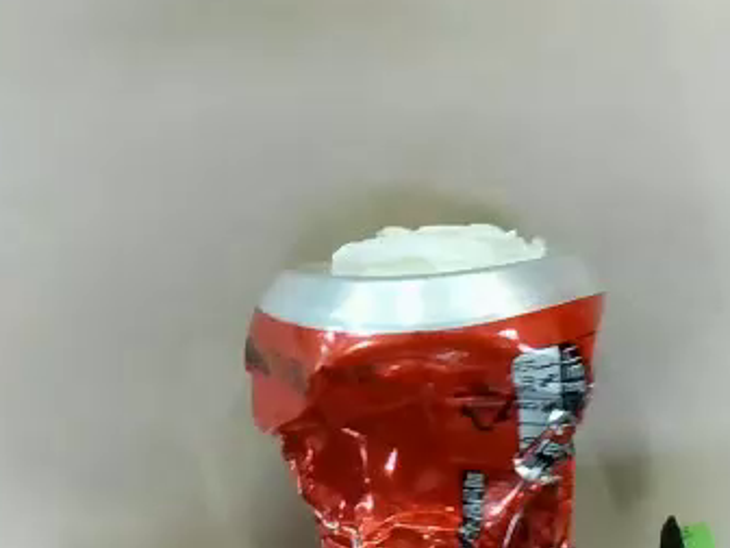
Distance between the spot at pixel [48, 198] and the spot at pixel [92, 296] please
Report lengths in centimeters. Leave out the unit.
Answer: 2.1
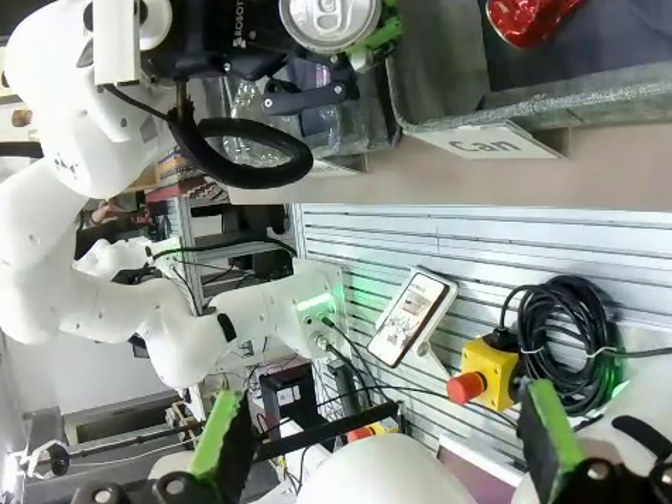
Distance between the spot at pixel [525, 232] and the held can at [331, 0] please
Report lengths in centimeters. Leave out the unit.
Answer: 43.3
